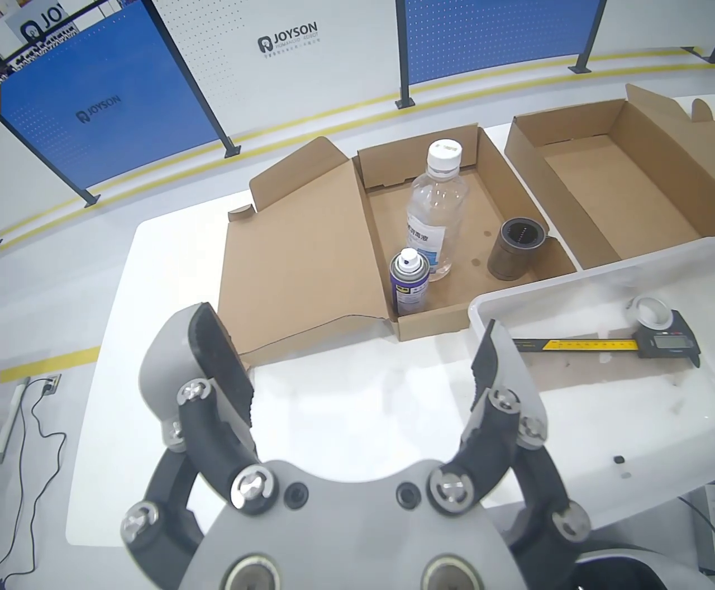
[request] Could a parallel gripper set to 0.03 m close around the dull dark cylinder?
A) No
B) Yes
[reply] A) No
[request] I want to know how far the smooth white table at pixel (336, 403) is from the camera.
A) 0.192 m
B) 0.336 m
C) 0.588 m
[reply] B) 0.336 m
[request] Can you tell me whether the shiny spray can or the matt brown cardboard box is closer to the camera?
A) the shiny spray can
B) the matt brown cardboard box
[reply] A) the shiny spray can
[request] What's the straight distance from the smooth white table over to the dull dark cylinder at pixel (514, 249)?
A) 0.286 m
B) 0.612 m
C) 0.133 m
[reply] A) 0.286 m
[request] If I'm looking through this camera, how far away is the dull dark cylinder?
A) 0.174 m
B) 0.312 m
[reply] B) 0.312 m
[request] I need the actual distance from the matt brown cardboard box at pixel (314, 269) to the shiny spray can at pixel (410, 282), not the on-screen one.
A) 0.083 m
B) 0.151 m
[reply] B) 0.151 m
